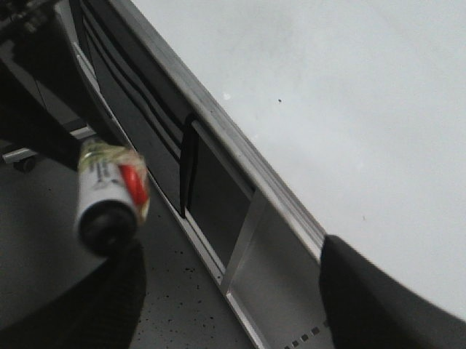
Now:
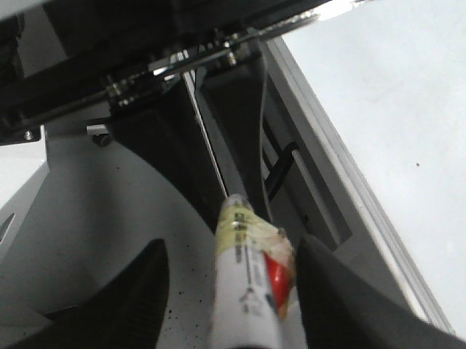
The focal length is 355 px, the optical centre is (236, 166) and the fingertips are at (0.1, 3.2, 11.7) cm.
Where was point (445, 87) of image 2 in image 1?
[288, 20]
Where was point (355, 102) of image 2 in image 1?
[216, 56]
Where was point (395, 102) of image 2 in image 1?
[250, 46]
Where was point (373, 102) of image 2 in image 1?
[231, 51]
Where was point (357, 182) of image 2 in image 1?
[232, 132]
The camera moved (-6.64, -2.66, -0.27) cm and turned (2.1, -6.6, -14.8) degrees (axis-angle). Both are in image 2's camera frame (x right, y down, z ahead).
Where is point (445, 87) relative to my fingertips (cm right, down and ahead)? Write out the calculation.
In image 1: (288, 20)
Lens distortion: small
With the camera's turn undone = (288, 20) rotated by (-2.1, 6.6, 14.8) degrees = (364, 54)
Disparity in x = 364 − 445 = -81 px
Pixels from centre = 364 − 236 = 128 px
Depth = (focal length × move right − pixels from centre × move ahead) / disparity = (355 × (-6.64) − 128 × (-0.27)) / (-81) = (-2357.2 − (-34.56)) / (-81) = -2322.64 / (-81) = 28.7 cm
Right of the camera ≈ 16.6 cm
Down from the camera ≈ -6.3 cm
Offset = (right, down, depth) − fingertips = (16.6, -6.3, 28.7) − (0.1, 3.2, 11.7) = (16.5, -9.5, 17.0) cm
Between the fingers? no
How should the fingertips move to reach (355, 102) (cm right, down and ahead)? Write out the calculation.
In image 1: (216, 56)
Lens distortion: small
With the camera's turn undone = (216, 56) rotated by (-2.1, 6.6, 14.8) degrees = (283, 73)
Disparity in x = 283 − 355 = -72 px
Pixels from centre = 283 − 236 = 47 px
Depth = (focal length × move right − pixels from centre × move ahead) / disparity = (355 × (-6.64) − 47 × (-0.27)) / (-72) = (-2357.2 − (-12.69)) / (-72) = -2344.51 / (-72) = 32.6 cm
Right of the camera = (x − centre x) × depth / focal length = (355 − 236) × 32.6 / 355 = 10.9 cm
Down from the camera = (y − centre y) × depth / focal length = (102 − 166) × 32.6 / 355 = -5.9 cm
Offset = (right, down, depth) − fingertips = (10.9, -5.9, 32.6) − (0.1, 3.2, 11.7) = (10.8, -9.1, 20.9) cm
Between the fingers? no
